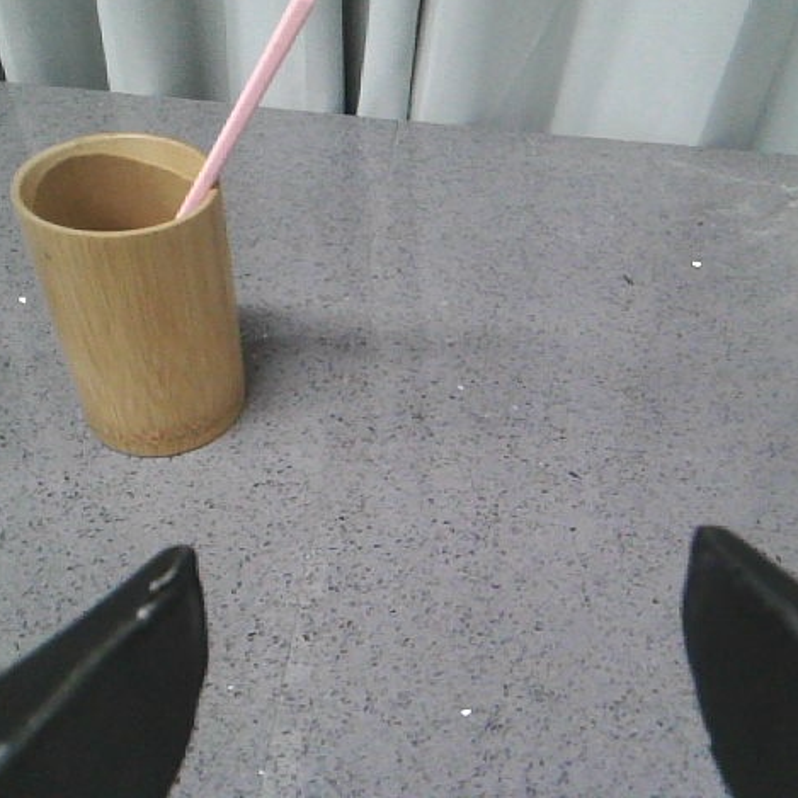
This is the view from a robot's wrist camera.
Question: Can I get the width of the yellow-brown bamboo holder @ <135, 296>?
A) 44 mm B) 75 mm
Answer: B

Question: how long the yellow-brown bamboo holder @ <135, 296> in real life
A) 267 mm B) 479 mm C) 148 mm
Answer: C

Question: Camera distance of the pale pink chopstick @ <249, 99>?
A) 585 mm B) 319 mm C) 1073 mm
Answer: B

